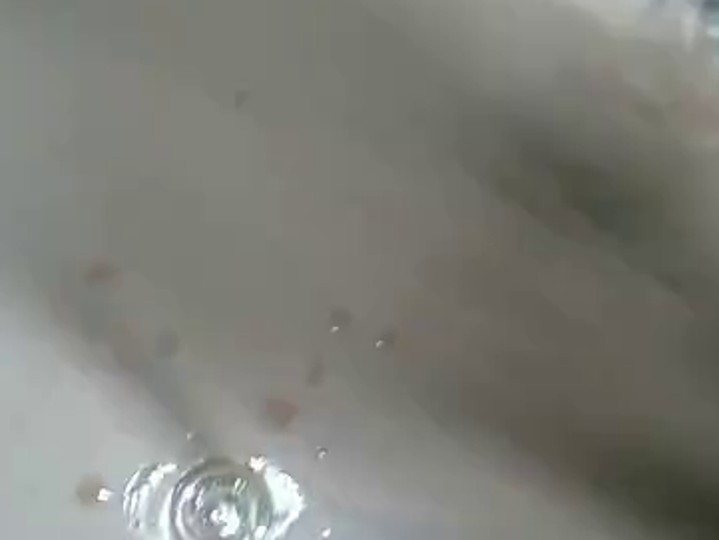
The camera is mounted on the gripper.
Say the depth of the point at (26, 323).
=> The point at (26, 323) sits about 437mm away.
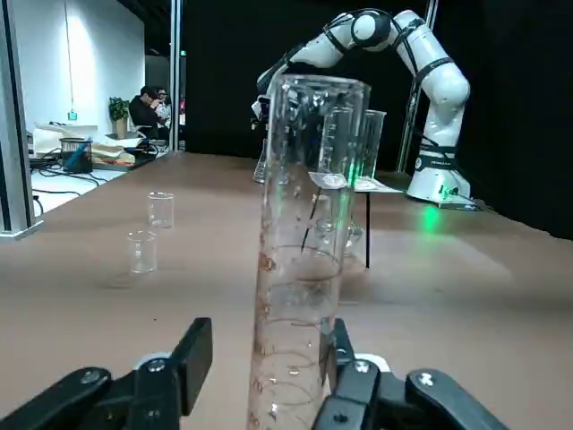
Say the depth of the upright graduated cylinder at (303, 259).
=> The upright graduated cylinder at (303, 259) sits about 121mm away.
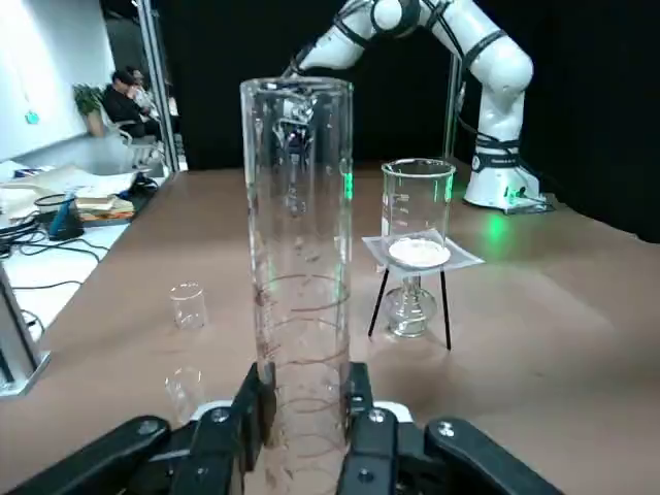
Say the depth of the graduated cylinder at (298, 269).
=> The graduated cylinder at (298, 269) sits about 116mm away.
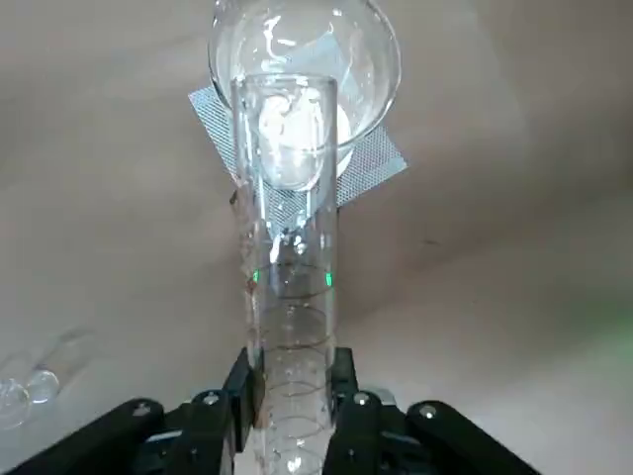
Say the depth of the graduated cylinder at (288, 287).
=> The graduated cylinder at (288, 287) sits about 118mm away.
